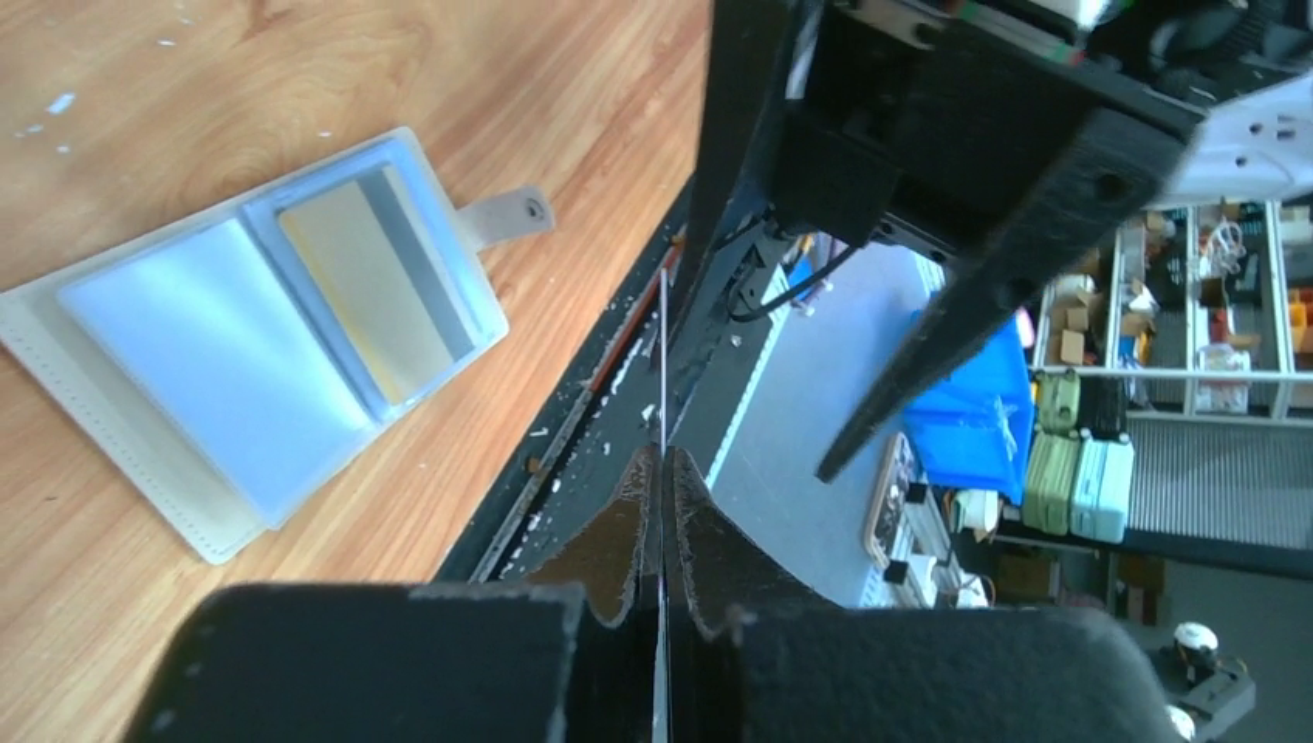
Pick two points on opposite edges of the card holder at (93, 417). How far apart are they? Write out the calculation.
Physical span ≈ 15.9 cm
Edge pixels: (99, 444), (430, 165)
Span in pixels = √((430 - 99)² + (444 - 165)²) = 433 px
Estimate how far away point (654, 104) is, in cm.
42.3
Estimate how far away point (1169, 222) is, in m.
4.451
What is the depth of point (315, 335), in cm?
25.0
